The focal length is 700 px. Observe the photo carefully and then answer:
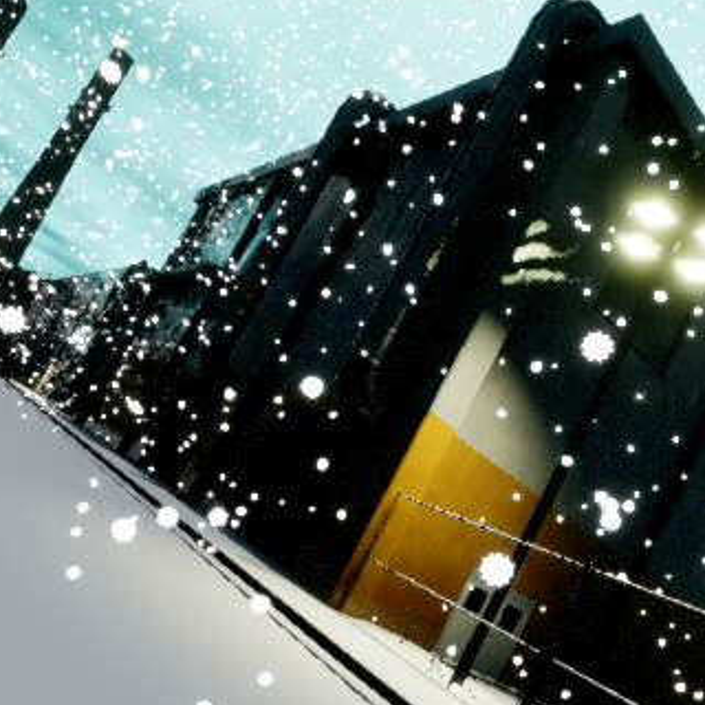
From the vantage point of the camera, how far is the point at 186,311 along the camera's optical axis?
37137 millimetres

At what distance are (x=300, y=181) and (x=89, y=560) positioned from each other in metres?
20.1

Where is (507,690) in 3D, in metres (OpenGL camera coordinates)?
(4.28, -9.26, -17.92)

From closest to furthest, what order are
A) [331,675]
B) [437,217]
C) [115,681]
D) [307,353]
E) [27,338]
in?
1. [115,681]
2. [331,675]
3. [437,217]
4. [307,353]
5. [27,338]

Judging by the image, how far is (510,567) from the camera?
11.0ft

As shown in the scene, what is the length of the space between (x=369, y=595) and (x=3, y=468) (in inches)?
312

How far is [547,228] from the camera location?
57.5 ft

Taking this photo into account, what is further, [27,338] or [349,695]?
[27,338]

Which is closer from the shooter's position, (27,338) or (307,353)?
(307,353)

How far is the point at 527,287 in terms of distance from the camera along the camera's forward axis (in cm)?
1732

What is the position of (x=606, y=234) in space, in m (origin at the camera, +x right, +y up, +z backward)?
(6.86, 3.04, -19.32)

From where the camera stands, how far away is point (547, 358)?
60.7 ft

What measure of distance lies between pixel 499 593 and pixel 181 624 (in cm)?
643

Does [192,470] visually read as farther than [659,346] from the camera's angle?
Yes

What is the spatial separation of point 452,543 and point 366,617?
2.93 m

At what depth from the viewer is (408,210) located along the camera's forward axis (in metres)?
23.8

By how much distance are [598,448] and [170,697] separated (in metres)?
16.7

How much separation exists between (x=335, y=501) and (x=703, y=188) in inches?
539

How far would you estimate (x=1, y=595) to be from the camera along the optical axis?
5948 mm

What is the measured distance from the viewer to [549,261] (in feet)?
60.1

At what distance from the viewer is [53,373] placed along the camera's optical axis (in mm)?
53983

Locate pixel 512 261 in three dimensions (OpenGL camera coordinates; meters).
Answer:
(3.81, 2.05, -17.03)

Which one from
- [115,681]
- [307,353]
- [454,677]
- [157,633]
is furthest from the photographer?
[307,353]
